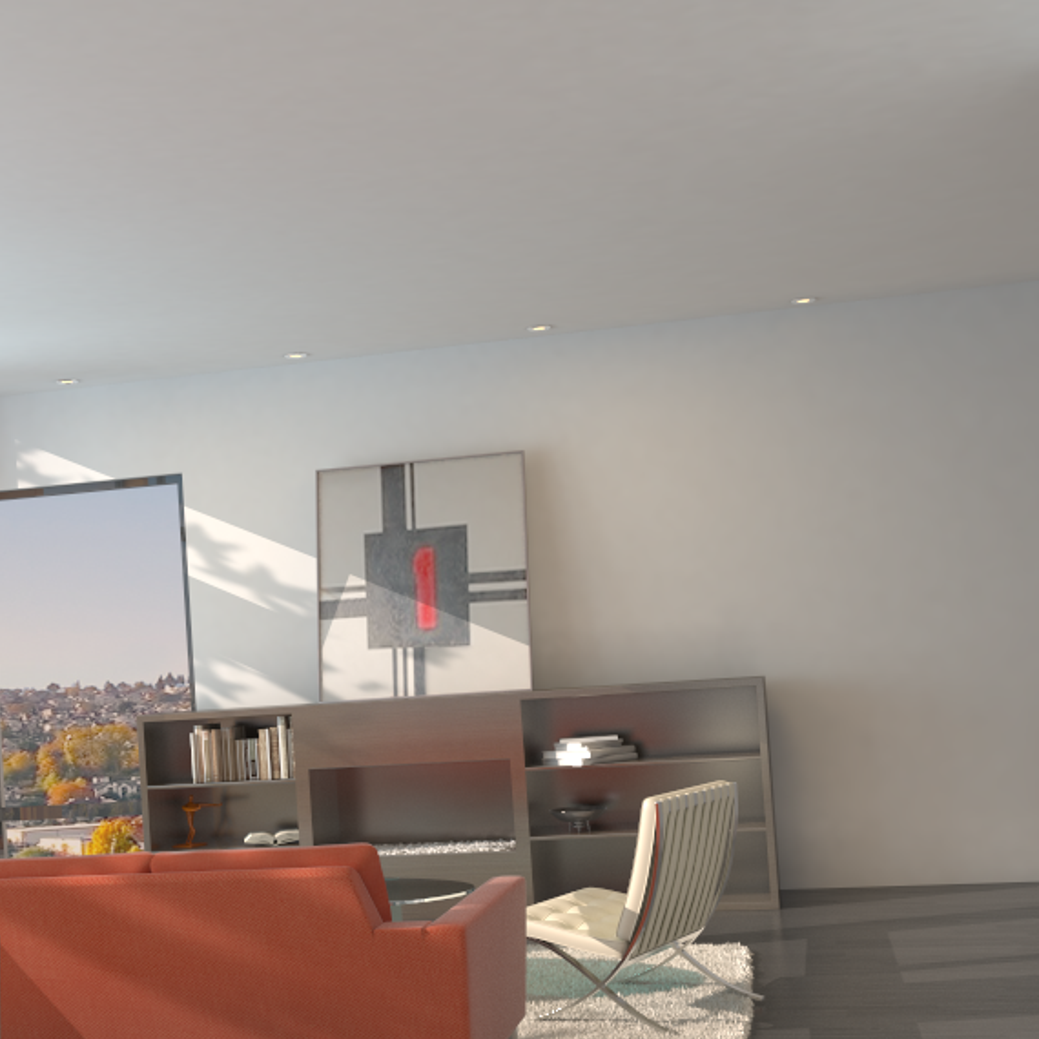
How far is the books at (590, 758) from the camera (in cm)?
854.0
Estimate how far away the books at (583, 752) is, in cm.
854.1
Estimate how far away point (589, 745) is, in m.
8.532
